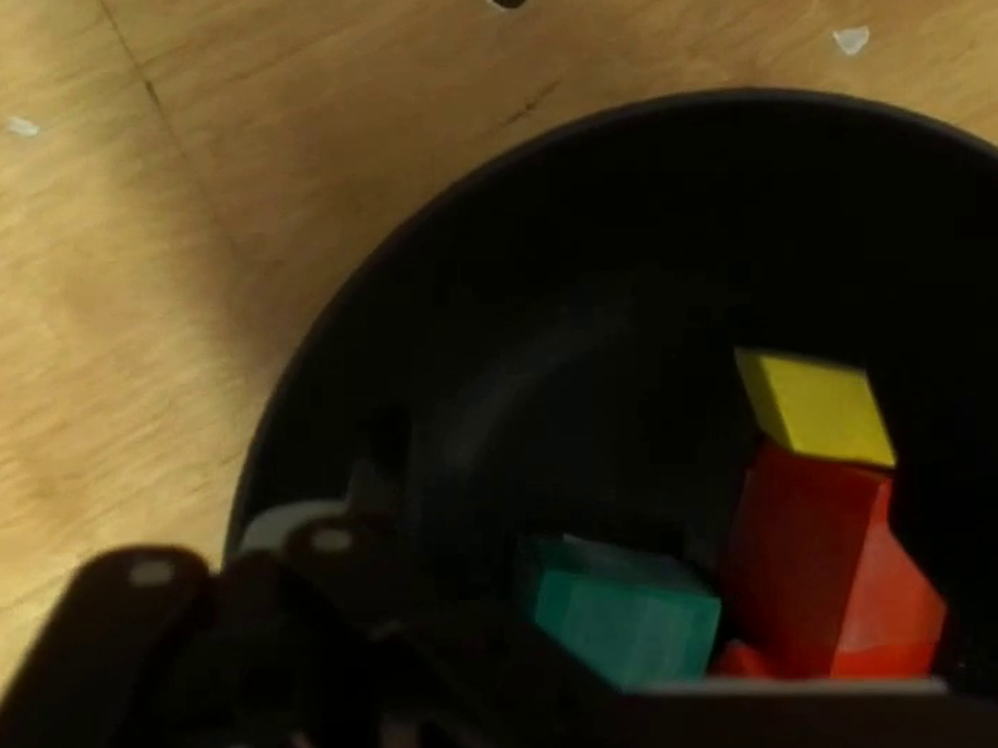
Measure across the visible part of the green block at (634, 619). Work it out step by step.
Physical size: about 4.1 cm
Opposite edges: (518, 594), (716, 637)
Size in the image = sqrt((716 - 518)^2 + (637 - 594)^2) = 203 px
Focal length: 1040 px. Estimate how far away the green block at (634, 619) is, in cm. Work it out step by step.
Distance = focal length * physical size / size in the image = 1040 * 4.1 / 203 = 21.0 cm
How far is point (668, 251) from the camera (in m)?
0.215
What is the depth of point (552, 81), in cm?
22.8
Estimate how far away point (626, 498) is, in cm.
23.1
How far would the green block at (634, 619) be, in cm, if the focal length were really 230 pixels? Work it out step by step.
Distance = focal length * physical size / size in the image = 230 * 4.1 / 203 = 4.6 cm
